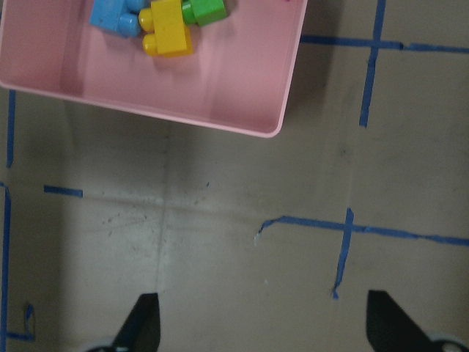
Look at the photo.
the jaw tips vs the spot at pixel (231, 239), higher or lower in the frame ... lower
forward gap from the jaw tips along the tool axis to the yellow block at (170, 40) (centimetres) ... 27.7
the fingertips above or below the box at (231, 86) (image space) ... below
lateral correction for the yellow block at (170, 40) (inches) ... left by 3.6
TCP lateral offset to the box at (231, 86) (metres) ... left by 0.018
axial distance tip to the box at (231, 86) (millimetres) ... 304
